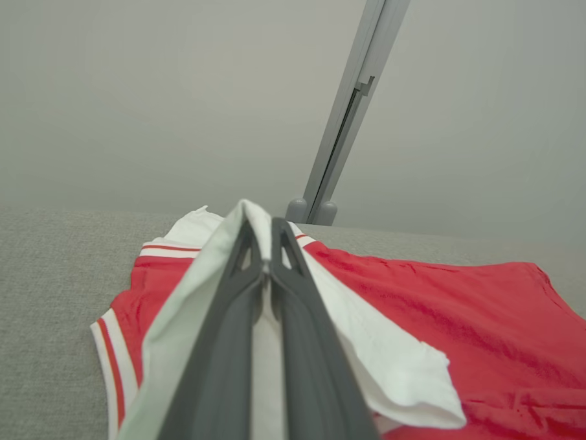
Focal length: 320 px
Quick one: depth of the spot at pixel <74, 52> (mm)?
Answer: 428 mm
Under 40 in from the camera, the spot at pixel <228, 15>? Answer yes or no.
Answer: yes
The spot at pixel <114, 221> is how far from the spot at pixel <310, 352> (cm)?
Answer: 28.3 cm
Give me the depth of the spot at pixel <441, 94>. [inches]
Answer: 23.4 in
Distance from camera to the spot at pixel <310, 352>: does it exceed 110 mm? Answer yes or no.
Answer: no
